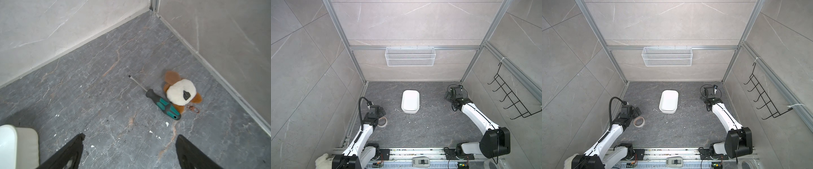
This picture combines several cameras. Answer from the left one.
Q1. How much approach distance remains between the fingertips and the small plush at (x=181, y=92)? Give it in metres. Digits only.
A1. 0.146

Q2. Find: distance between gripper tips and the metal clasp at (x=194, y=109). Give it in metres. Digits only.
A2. 0.236

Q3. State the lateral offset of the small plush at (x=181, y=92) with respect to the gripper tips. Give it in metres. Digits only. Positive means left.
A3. -0.123

